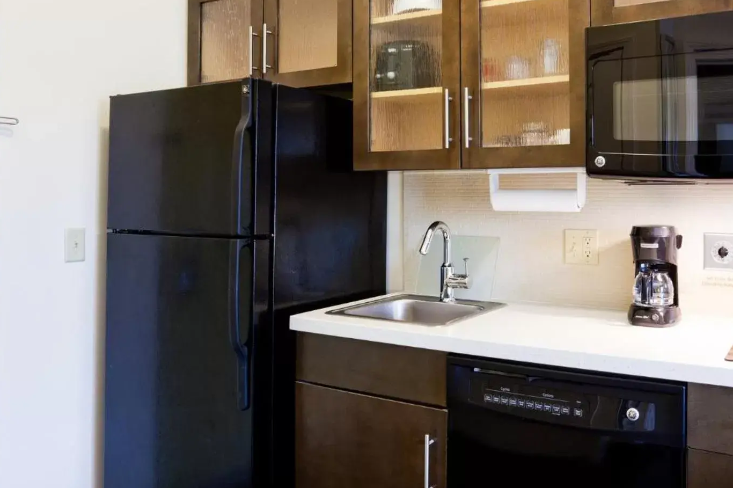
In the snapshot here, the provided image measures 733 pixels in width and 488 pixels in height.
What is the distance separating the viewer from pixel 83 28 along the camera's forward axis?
7.54 ft

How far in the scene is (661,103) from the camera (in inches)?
61.1

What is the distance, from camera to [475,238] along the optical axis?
2.29 meters

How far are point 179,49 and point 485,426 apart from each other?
1.89 metres

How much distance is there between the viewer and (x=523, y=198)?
200cm

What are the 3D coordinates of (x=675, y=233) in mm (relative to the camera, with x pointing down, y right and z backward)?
(-30, 909, -1817)

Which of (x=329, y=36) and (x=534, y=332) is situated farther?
(x=329, y=36)

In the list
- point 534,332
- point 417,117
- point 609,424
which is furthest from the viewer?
point 417,117

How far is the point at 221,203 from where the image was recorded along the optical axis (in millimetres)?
1952

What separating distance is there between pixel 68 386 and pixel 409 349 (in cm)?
126

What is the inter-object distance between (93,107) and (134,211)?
418 millimetres

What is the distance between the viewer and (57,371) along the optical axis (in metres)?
2.25

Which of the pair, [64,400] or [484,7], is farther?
[64,400]

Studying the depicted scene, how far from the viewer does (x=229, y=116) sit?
194 cm

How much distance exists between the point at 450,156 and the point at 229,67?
1.05 meters

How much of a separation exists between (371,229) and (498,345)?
2.99 feet

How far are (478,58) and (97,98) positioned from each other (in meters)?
1.33

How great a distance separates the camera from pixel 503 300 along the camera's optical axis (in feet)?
7.35

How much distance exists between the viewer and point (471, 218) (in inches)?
90.5

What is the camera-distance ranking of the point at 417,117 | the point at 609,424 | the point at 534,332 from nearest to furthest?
the point at 609,424 → the point at 534,332 → the point at 417,117

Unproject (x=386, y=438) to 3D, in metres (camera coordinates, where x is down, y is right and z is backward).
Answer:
(0.54, 0.06, -1.78)

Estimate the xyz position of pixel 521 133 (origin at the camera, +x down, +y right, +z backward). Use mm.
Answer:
(-325, 459, -1866)

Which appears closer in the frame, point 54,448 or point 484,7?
point 484,7
